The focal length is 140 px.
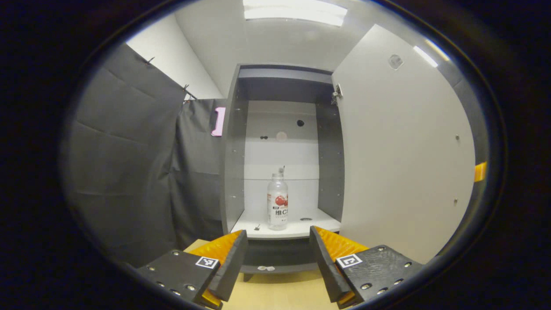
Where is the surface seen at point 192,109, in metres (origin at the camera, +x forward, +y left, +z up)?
(1.157, 0.821, 0.510)

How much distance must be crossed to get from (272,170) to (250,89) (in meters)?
0.433

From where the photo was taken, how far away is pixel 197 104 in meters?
1.192

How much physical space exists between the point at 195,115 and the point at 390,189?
147.3cm

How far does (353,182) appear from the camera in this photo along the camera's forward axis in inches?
13.44

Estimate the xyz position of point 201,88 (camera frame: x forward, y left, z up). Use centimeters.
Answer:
(203.7, 134.3, 138.1)

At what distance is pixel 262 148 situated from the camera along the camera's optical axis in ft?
2.218

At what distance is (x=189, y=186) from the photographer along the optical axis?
0.935m

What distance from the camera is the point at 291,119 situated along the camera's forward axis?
28.14 inches

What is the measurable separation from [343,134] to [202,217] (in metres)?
1.131

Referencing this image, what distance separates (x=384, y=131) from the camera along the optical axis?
0.757 ft

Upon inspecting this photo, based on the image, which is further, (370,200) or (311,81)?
(311,81)

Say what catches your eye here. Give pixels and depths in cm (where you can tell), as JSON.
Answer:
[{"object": "bottle", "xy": [277, 201], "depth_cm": 39.4}, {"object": "cabinet door", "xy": [401, 145]}, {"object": "white shelf", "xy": [288, 229], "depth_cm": 39.6}]

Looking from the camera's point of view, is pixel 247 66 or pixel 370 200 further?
pixel 247 66

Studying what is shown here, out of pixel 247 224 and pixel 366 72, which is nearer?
pixel 366 72

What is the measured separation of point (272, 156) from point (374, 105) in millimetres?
509

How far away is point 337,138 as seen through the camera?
468 mm

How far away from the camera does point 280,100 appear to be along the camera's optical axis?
71.8 centimetres
